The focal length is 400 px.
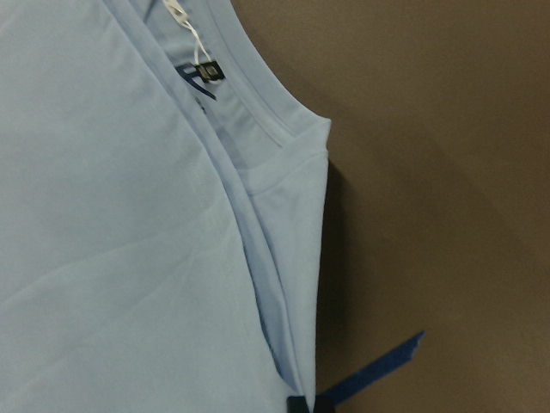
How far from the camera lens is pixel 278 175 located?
0.766 feet

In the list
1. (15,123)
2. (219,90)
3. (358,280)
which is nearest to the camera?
(358,280)

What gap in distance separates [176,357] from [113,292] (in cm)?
6.3

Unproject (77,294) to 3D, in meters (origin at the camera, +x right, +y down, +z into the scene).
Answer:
(-0.131, 0.059, 0.262)

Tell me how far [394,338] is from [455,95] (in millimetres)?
147

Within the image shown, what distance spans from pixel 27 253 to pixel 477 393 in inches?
11.86

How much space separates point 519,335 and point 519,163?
96 mm

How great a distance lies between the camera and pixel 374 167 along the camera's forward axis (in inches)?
9.44

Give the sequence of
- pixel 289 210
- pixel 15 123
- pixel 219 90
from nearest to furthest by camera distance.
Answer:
pixel 289 210
pixel 219 90
pixel 15 123

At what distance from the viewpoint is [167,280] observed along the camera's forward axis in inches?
9.71

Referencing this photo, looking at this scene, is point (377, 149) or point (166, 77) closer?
point (377, 149)

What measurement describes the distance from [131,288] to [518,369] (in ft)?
0.76

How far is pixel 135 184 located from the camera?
0.27 meters

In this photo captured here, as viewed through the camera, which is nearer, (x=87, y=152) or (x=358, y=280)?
(x=358, y=280)

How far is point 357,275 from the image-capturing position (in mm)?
238

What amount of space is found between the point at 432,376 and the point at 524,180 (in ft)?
0.40

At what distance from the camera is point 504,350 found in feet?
0.72

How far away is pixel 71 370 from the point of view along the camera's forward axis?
0.814ft

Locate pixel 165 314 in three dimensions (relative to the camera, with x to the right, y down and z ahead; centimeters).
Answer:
(-6.7, 6.6, 24.0)

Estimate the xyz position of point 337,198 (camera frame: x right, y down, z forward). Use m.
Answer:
(0.037, -0.004, 0.243)

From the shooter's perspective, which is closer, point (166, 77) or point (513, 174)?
point (513, 174)

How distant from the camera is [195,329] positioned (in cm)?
22.8

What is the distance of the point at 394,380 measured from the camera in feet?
0.76
